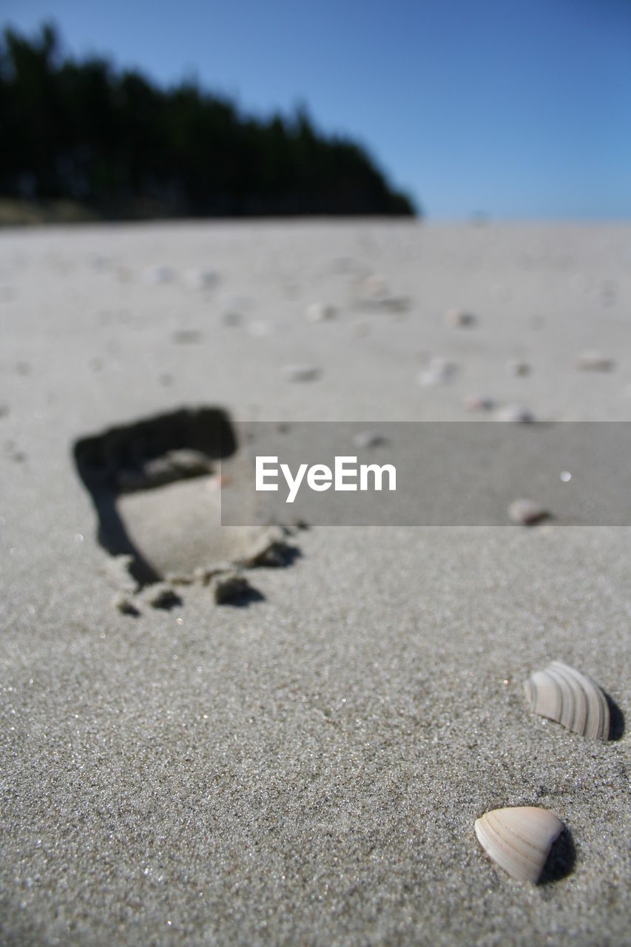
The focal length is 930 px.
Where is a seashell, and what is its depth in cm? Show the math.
Location: (519, 839)
Endpoints: (476, 828), (552, 846)
Size in the image = √((552 − 476)² + (846 − 828)²) = 78 px
True size ≈ 3.2 cm
Depth = focal length × true size / size in the image = 930 × 3.2 / 78 = 38.2 cm
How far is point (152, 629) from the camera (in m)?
0.481
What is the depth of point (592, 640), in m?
0.474
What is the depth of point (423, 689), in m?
0.448
